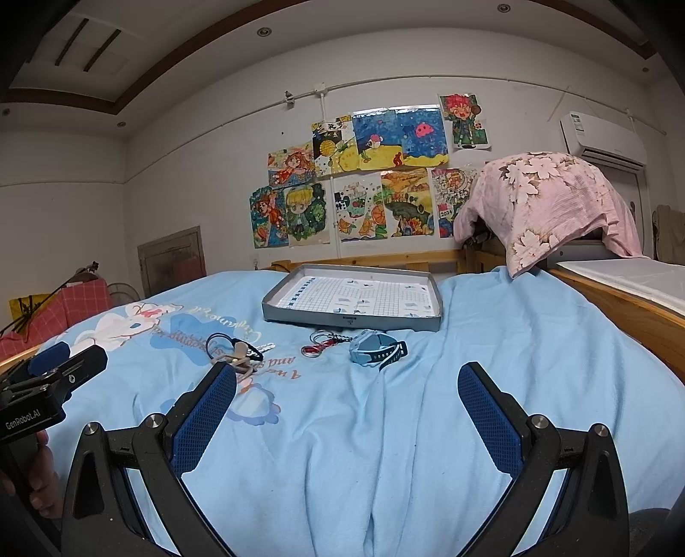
What distance is the pink floral cloth from the camera at? Use cm. Answer "None" if you can't see it. Answer: That's 48 cm.
Point to the blue wristwatch. Answer "None" if you can't see it. Answer: (377, 348)
i need the depth for the surface at (423, 142)
Use cm. Answer: I'd say 122 cm.
